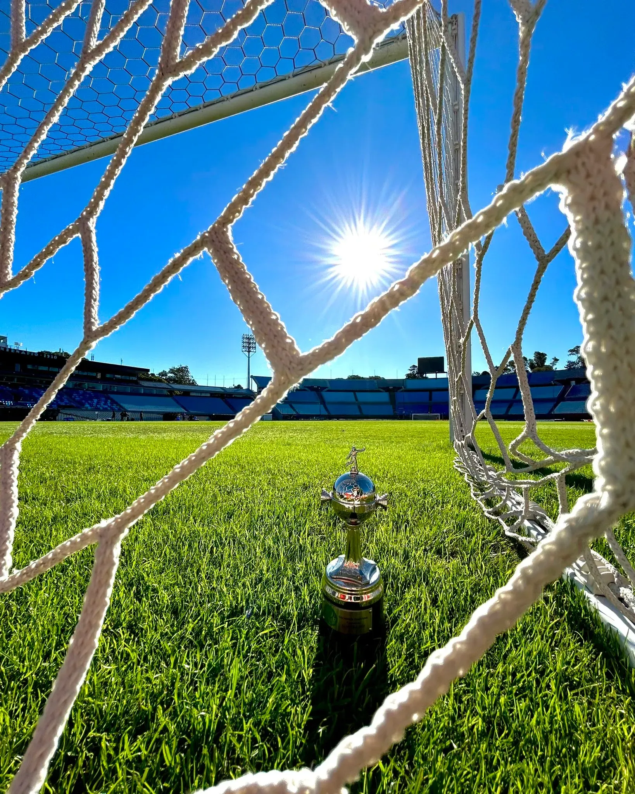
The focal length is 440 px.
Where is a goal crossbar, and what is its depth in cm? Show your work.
Position in the image: (222, 108)
Opposite edges: (22, 178), (406, 44)
Span in pixels = √((406 − 22)² + (178 − 44)²) = 407 px
Real span ≈ 300.0 cm
Depth = focal length × real span / span in pixels = 440 × 300.0 / 407 = 324.3 cm
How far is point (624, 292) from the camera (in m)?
0.68
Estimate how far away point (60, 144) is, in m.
3.44
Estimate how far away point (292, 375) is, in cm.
97.2
